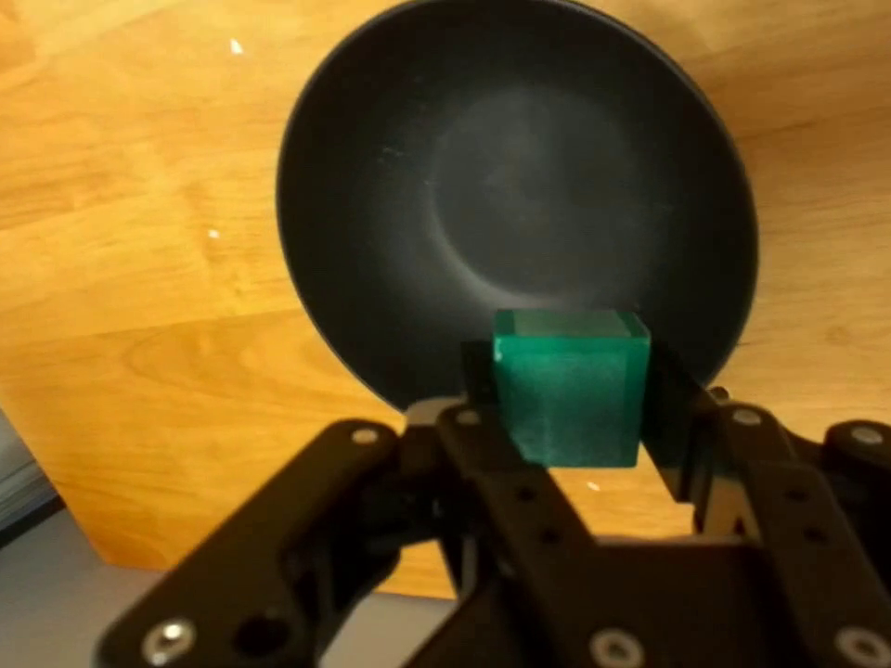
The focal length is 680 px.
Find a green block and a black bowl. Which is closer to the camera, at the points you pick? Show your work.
Green block: pixel (571, 353), depth ≈ 14.7 cm
Black bowl: pixel (509, 174), depth ≈ 28.1 cm
Comparison: 14.7 < 28.1
Closer to the camera: green block
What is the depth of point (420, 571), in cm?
44.5
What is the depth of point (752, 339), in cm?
28.4
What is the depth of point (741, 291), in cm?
21.3
